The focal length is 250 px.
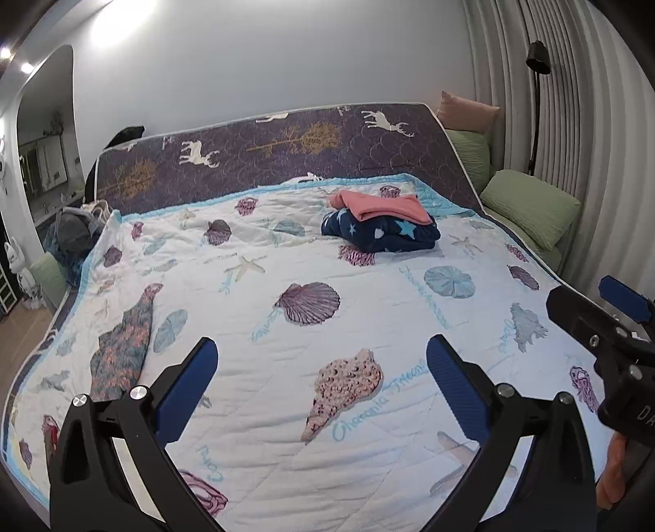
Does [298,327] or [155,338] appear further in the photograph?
[155,338]

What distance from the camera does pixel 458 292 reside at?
42.5 cm

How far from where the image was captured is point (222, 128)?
1128 mm

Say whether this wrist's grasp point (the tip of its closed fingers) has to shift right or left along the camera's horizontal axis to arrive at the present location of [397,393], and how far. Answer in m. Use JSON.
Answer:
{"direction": "right", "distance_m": 0.090}

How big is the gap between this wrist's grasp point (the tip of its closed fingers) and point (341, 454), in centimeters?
19.0

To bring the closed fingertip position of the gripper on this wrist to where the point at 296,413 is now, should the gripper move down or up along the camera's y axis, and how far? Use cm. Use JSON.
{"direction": "down", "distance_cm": 14.3}

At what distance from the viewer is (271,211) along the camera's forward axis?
89.2 centimetres

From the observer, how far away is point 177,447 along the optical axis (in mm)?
217

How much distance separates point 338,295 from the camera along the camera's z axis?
1.487ft

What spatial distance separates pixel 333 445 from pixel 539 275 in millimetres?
736

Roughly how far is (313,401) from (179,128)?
60.81 inches

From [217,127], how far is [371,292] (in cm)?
124.7

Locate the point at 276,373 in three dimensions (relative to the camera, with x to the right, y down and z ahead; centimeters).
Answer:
(-6.6, 14.7, 31.9)

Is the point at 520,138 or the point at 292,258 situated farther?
the point at 520,138

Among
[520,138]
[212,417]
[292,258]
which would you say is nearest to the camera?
[212,417]

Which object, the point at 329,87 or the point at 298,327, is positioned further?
the point at 329,87

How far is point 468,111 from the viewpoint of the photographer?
105.0cm

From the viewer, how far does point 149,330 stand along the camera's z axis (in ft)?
1.55

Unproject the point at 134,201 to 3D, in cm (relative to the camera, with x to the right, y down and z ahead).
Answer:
(-97.1, -33.2, 98.9)

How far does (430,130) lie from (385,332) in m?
1.23

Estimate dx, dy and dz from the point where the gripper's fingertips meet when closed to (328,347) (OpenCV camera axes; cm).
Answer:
(0.6, 8.4, 22.3)

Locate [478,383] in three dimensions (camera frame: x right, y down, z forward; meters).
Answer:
(0.054, 0.041, 0.068)

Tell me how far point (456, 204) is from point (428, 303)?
0.80 meters

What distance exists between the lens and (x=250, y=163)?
3.509ft

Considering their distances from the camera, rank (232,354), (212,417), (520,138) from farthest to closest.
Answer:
(520,138), (232,354), (212,417)

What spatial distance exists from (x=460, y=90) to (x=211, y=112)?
5.139ft

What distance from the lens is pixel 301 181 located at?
996 mm
